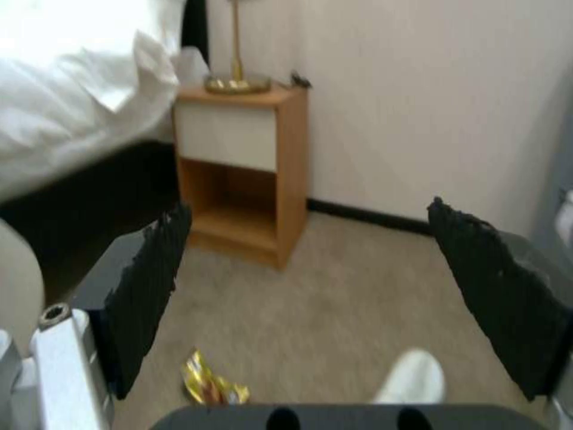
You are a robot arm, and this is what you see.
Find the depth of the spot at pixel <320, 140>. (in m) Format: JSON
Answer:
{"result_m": 1.223}
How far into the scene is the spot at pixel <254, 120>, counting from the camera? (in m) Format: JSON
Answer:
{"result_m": 0.862}
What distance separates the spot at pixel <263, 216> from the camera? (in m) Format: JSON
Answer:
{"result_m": 1.157}
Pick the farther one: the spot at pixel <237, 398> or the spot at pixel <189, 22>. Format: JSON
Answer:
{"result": "spot at pixel <189, 22>"}
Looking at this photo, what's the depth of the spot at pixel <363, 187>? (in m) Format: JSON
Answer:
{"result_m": 1.218}
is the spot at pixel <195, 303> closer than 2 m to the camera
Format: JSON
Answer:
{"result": true}
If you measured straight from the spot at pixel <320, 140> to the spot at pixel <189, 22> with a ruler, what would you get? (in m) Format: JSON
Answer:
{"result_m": 0.658}
